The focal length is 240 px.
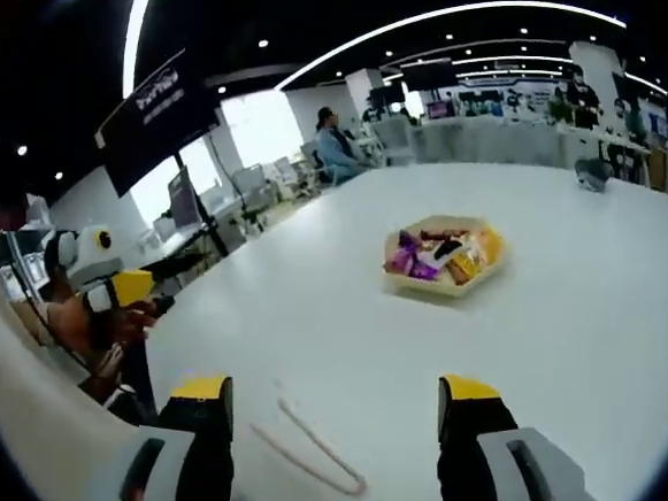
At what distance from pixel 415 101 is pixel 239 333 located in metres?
5.618

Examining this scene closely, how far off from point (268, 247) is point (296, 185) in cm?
414.8

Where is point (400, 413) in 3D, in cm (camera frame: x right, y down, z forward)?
(6.3, 15.3, 18.6)

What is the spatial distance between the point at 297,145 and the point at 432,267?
571.3 centimetres

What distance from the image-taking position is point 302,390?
244mm

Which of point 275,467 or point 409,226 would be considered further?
point 409,226

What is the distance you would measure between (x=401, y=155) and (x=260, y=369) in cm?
217.2

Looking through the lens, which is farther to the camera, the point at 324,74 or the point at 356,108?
the point at 356,108

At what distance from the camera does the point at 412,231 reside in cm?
43.8

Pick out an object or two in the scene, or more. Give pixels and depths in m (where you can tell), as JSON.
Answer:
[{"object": "shallow beige container", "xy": [444, 256], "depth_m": 0.343}, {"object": "white table", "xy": [562, 362]}]

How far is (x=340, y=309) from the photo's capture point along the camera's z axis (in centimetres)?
35.0

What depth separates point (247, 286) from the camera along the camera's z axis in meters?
0.511

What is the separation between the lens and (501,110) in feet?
12.325

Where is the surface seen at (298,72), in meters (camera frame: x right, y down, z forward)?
(-0.772, -3.861, 4.197)

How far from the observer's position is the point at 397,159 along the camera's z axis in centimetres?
209.4

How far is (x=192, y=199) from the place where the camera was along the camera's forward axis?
30.46 inches

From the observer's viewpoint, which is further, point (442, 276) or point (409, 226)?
point (409, 226)

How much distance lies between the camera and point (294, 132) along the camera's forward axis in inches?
207.76
